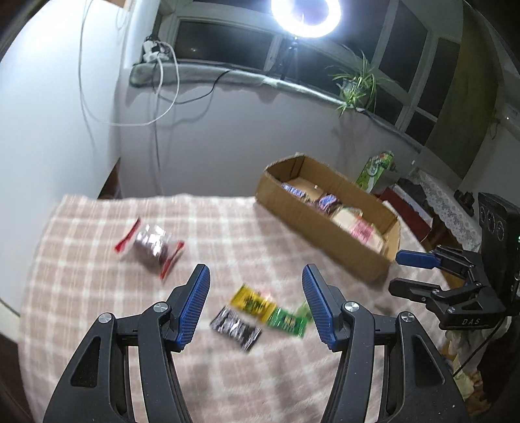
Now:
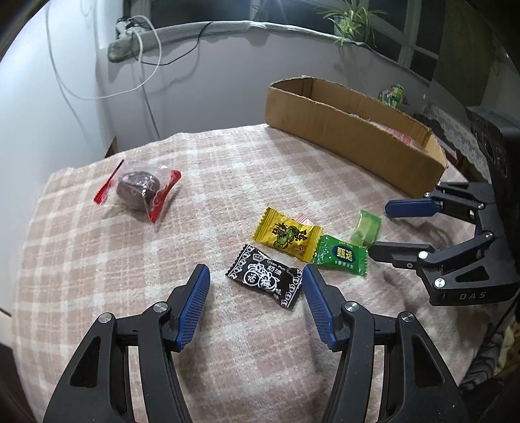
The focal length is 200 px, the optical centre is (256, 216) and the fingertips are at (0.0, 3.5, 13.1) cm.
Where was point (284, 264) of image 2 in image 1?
[248, 323]
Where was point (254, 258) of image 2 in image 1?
[230, 315]
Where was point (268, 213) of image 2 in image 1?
[243, 287]
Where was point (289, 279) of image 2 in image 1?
[249, 333]
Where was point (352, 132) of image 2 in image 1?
[320, 226]
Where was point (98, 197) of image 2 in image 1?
[119, 247]
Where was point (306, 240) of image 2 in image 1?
[264, 310]
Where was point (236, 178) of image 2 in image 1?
[224, 252]
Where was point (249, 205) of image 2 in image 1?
[230, 277]
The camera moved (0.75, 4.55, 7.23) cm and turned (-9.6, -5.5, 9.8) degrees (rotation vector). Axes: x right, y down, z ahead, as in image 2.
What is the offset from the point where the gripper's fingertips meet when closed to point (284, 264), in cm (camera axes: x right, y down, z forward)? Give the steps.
Match in image 1: (248, 323)
Lens distortion: too large to triangulate
Estimated depth ≈ 13.9 cm
Right of the camera ≈ 2.0 cm
Down from the camera ≈ 3.5 cm
From the fingertips = (right, down, depth) − fingertips = (2.0, 3.5, 13.9) − (0.0, 3.5, 13.1) = (2.0, 0.0, 0.8) cm
Between the fingers? maybe
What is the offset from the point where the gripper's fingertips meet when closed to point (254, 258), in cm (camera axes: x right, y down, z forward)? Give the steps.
Match in image 1: (230, 315)
Lens distortion: too large to triangulate
Estimated depth ≈ 13.4 cm
Right of the camera = (x − centre x) × depth / focal length = (254 − 256) × 13.4 / 200 = -0.1 cm
Down from the camera = (y − centre y) × depth / focal length = (258 − 216) × 13.4 / 200 = 2.8 cm
From the fingertips = (right, down, depth) − fingertips = (-0.1, 2.8, 13.4) − (0.0, 3.5, 13.1) = (-0.1, -0.7, 0.3) cm
Between the fingers? maybe
